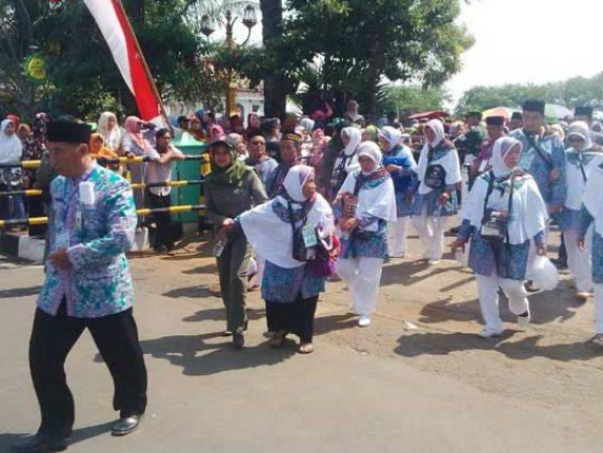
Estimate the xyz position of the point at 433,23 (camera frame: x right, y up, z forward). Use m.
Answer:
(2.45, 3.77, 13.42)

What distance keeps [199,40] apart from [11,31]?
9978 mm

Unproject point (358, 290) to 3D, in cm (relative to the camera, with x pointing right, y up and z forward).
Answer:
(55, -62, 702)

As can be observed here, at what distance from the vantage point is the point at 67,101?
671 inches

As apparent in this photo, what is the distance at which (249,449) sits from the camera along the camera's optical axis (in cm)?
423

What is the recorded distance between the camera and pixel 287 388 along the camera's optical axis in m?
5.24

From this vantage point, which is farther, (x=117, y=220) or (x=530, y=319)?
(x=530, y=319)

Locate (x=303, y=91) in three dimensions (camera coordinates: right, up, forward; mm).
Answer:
(45, 2853, 15249)

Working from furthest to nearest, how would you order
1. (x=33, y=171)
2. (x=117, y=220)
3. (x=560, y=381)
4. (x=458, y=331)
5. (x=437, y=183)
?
(x=33, y=171)
(x=437, y=183)
(x=458, y=331)
(x=560, y=381)
(x=117, y=220)

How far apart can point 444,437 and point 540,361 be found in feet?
6.00

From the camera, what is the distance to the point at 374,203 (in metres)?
6.81

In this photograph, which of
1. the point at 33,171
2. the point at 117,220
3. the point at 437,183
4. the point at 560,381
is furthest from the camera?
the point at 33,171

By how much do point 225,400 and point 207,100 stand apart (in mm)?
18456

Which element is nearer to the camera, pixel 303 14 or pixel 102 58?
pixel 303 14

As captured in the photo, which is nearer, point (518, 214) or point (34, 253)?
point (518, 214)

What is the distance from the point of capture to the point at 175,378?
5.45 metres

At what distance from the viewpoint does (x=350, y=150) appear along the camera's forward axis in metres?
9.05

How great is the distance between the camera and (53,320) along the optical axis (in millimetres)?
4122

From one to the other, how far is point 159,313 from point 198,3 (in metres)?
12.6

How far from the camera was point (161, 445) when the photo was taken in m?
4.31

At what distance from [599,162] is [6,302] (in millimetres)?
6155

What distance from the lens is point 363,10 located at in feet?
42.5

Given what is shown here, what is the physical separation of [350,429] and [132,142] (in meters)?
7.12
